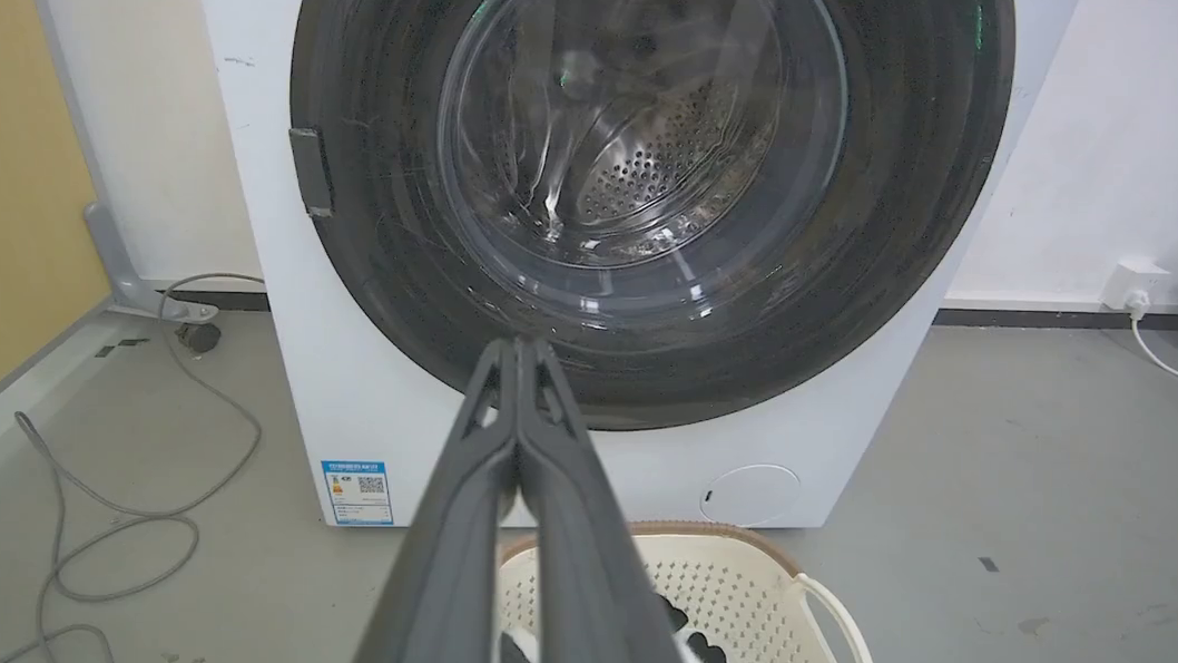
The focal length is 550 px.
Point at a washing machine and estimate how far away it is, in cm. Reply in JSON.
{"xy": [631, 145], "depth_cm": 45.5}
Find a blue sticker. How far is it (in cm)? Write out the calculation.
Location: (360, 496)
Endpoints: (329, 493), (389, 493)
Apparent size = 389 - 329 = 60 px
True size ≈ 6.8 cm
Depth = focal length · true size / apparent size = 550 · 6.8 / 60 = 62.3 cm
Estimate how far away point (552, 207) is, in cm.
48.0
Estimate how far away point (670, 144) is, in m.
0.453
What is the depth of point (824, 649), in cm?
44.2
